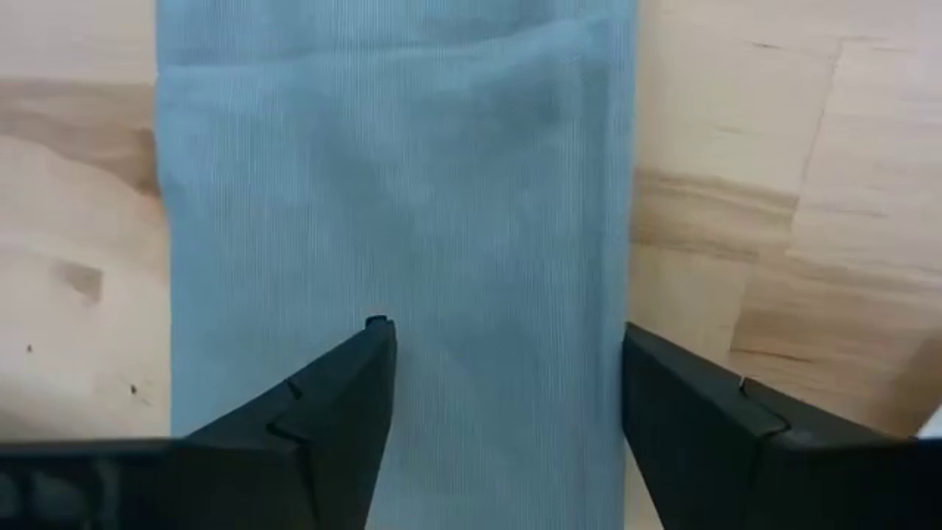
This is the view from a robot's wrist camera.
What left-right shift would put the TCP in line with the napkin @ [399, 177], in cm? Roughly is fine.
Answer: Left 3 centimeters
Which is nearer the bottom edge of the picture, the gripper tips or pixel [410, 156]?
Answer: The gripper tips
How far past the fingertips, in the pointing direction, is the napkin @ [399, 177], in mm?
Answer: About 19 millimeters
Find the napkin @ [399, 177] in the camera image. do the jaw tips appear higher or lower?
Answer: Lower
